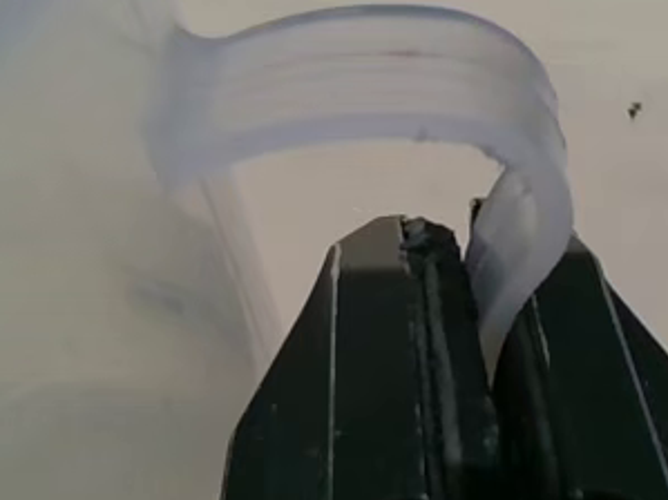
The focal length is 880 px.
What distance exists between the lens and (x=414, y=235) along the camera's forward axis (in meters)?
0.08

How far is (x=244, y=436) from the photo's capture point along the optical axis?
0.213ft

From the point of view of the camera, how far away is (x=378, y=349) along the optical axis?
6.6cm

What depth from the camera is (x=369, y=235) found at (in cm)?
7.7
